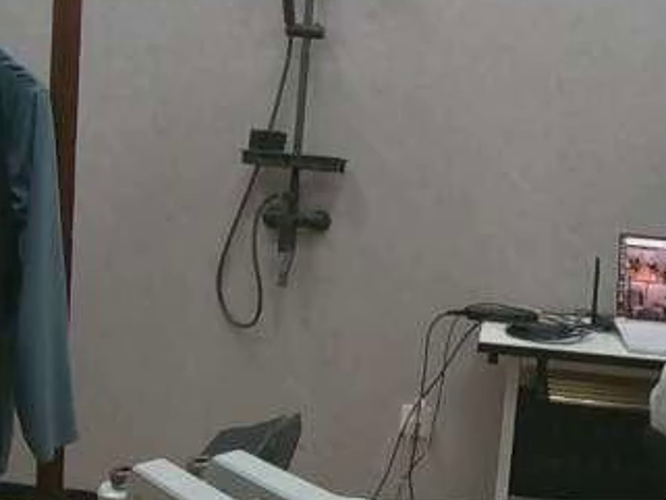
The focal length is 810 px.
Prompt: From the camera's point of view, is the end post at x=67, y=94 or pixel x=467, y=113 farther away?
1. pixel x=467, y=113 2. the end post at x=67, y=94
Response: 1

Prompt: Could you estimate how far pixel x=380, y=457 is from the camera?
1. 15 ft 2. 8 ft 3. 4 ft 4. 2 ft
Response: 2

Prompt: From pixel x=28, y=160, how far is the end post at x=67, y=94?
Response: 1 ft.

